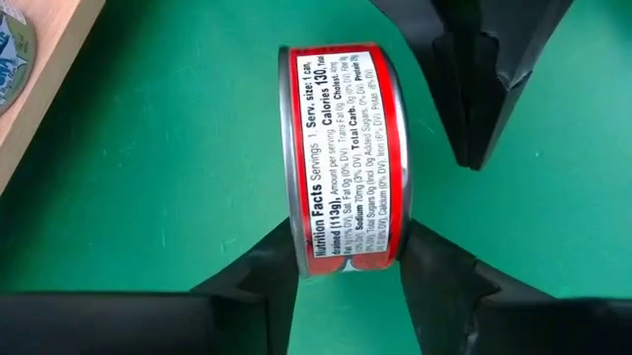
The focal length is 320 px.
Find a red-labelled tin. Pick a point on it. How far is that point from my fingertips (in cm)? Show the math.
Where the fingertips would meet: at (348, 236), depth ≈ 11.0 cm
Red-labelled tin: at (343, 119), depth ≈ 8.6 cm
Forward = object depth - fingertip depth = 8.6 - 11.0 = -2.4 cm
Right of the fingertips ≈ -0.4 cm
Down from the fingertips ≈ -3.5 cm
Total distance = sqrt(forward^2 + right^2 + down^2) = sqrt((-2.4)^2 + (-0.4)^2 + (-3.5)^2) = 4.3 cm
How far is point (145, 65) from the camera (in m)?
0.209
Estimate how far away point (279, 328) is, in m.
0.077
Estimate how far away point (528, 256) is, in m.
0.138
